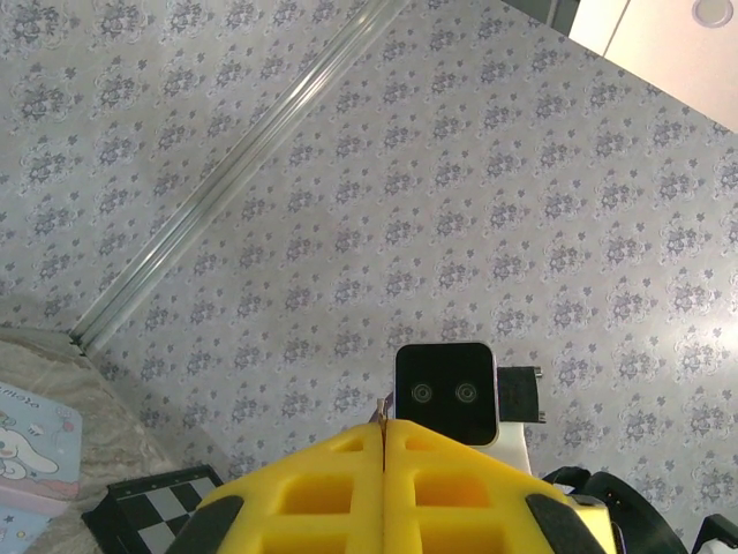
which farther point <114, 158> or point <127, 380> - point <127, 380>
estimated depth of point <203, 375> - 77 cm
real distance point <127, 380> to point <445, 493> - 86 cm
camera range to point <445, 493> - 7 cm
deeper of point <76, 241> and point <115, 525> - point <76, 241>
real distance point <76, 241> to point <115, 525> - 42 cm
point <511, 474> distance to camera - 7 cm
